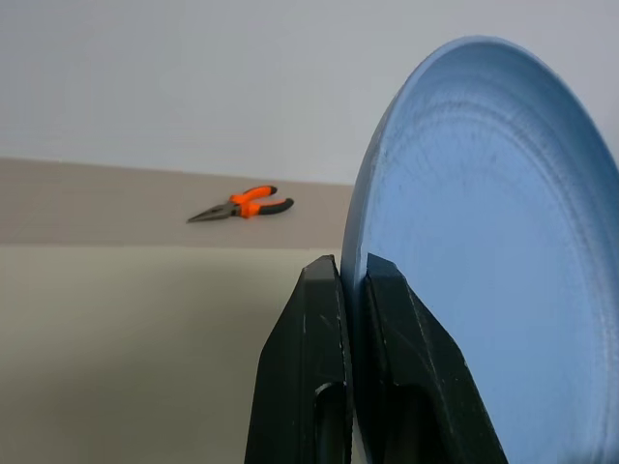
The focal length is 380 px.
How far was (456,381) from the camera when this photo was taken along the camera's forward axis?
0.062 metres

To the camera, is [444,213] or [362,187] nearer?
[362,187]

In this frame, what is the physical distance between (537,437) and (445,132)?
0.129 meters

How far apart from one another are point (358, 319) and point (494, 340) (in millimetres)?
98

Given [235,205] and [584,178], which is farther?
[235,205]

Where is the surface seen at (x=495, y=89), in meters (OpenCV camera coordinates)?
(0.078, -0.061, 0.158)

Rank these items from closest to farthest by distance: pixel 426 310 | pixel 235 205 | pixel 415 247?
pixel 426 310
pixel 415 247
pixel 235 205

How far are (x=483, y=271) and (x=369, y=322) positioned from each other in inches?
3.90

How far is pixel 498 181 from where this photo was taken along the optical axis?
0.545ft

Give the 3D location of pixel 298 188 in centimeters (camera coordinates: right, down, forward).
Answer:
(-1.9, -7.2, 61.3)

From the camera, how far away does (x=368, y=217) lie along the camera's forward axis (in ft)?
0.276

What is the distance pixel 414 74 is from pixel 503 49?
55 millimetres

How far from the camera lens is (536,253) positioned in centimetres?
17.9

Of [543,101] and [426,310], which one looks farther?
[543,101]

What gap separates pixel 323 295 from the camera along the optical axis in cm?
7.5

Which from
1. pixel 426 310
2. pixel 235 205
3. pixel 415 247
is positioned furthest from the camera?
pixel 235 205

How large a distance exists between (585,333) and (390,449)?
0.176 metres

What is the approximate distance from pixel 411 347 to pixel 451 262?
83 mm

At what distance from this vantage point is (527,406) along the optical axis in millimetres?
156

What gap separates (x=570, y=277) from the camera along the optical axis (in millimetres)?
191

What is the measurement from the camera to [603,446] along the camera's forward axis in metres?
0.166

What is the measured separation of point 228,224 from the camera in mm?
474

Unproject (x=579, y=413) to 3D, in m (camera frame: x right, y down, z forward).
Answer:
(0.123, 0.082, 0.172)
